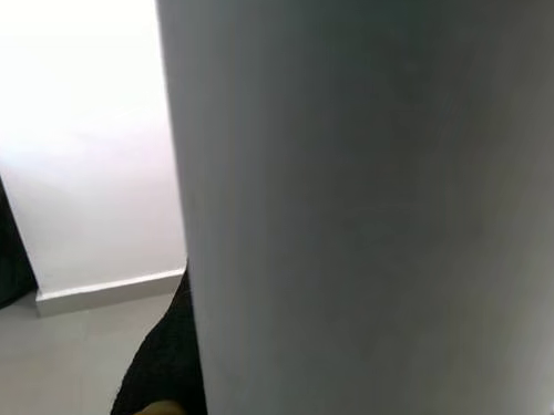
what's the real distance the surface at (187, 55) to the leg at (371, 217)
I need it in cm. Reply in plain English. Straight line: 3 cm.
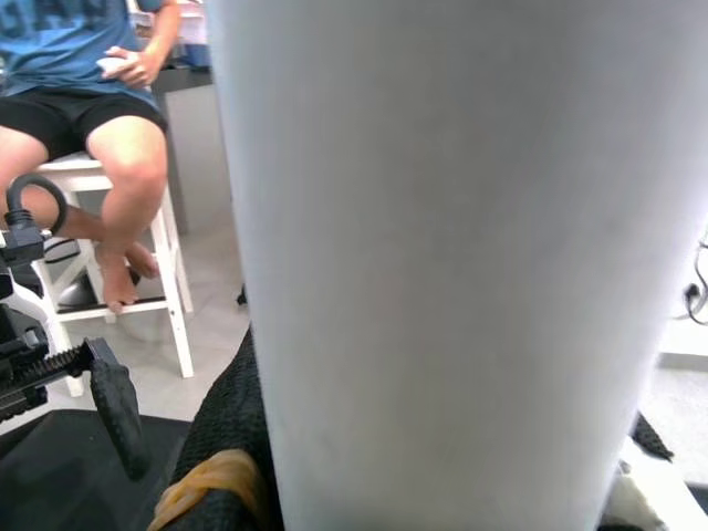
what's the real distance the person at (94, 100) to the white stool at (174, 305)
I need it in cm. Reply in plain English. Straight line: 49 cm.
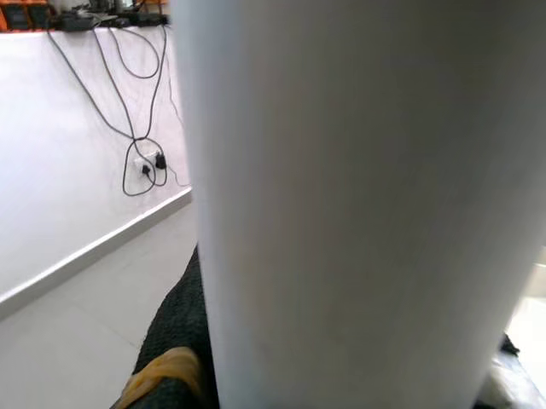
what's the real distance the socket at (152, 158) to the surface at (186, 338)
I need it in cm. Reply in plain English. Straight line: 139 cm.
